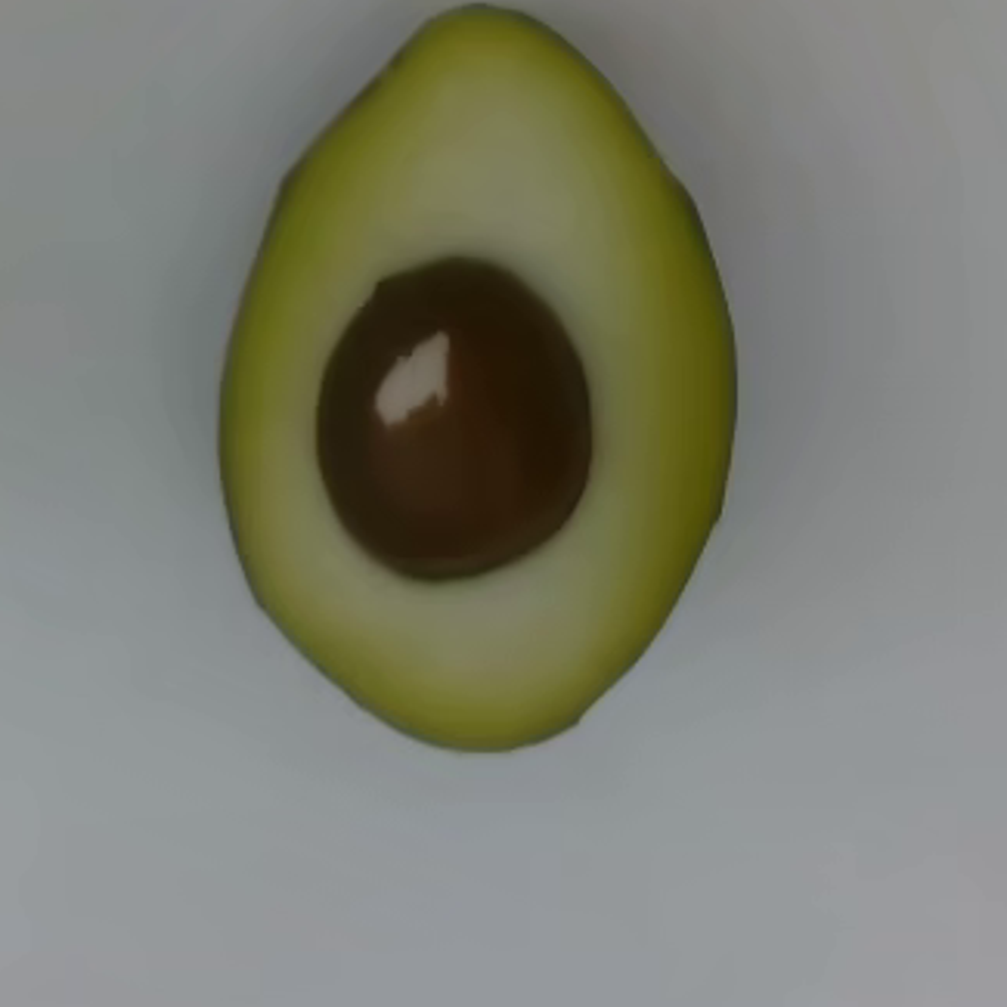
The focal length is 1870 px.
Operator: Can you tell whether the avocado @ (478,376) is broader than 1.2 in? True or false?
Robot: True
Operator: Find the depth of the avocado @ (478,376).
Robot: Approx. 8.9 in
